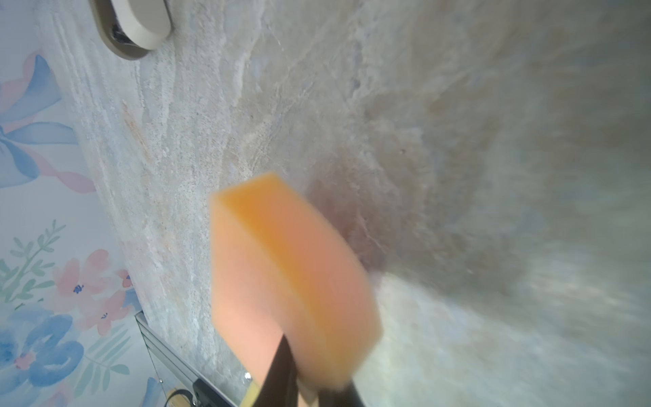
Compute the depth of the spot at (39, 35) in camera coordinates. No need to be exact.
28 cm.

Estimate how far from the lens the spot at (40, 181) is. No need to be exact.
33 cm.

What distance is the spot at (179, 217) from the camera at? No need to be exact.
21 cm.

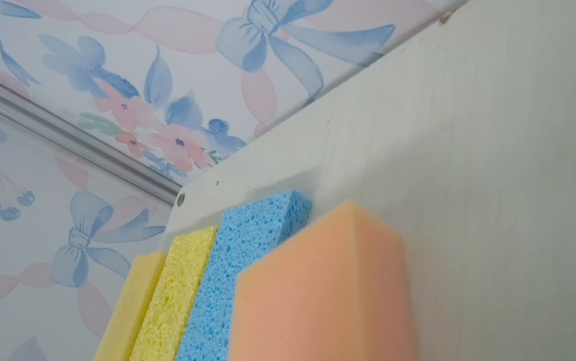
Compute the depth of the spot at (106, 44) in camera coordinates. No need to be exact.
48 cm.

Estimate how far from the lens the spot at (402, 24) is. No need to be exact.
35 cm.

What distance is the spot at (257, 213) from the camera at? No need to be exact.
23 cm.

